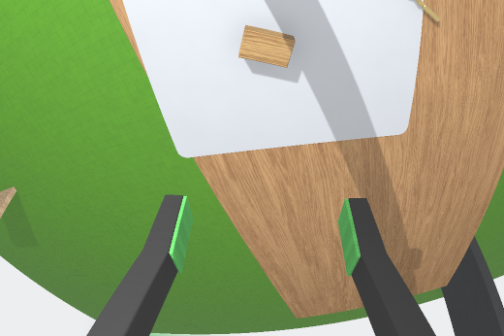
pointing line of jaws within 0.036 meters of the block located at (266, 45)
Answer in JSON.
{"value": true}
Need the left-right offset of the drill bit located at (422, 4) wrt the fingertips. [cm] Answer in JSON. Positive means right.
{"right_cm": 19.6}
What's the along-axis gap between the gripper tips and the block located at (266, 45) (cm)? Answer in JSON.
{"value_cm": 26.6}
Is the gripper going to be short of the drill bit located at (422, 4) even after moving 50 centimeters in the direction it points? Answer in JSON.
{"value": false}
